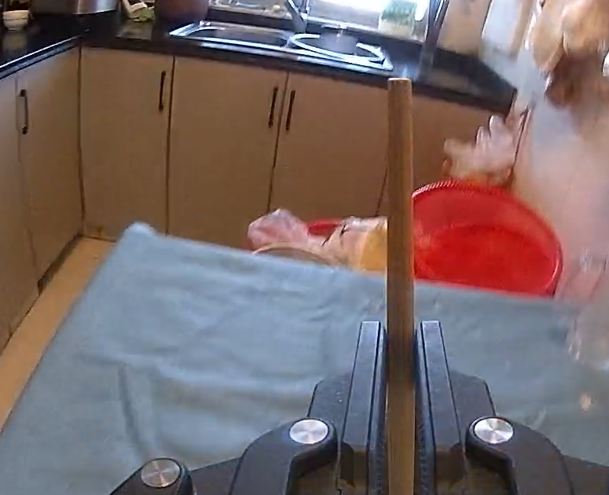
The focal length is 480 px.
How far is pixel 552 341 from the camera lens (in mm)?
558

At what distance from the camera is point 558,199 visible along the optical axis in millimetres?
1005

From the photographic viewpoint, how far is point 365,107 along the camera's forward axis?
141.6 cm

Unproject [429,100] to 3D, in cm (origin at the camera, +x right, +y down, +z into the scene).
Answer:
(37.1, -44.8, 138.3)

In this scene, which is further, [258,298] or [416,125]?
[416,125]

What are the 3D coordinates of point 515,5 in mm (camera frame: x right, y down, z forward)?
(661, -794, 1322)

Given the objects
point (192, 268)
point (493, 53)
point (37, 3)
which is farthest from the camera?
point (493, 53)

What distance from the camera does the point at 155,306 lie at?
20.42 inches

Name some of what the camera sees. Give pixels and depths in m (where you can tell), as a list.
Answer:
- grey-blue towel (216, 324): 0.515 m
- red basin (483, 247): 0.998 m
- wooden chopstick (400, 199)

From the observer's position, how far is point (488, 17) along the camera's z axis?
5.046 feet

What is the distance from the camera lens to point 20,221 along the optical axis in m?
1.27

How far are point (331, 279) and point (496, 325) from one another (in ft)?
0.72

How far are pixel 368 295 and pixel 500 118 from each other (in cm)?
105.1

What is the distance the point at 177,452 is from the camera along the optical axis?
1.232ft

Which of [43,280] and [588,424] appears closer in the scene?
[588,424]

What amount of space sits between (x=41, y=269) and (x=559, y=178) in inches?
61.48

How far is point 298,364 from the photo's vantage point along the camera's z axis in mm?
483

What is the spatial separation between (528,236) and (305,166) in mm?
796
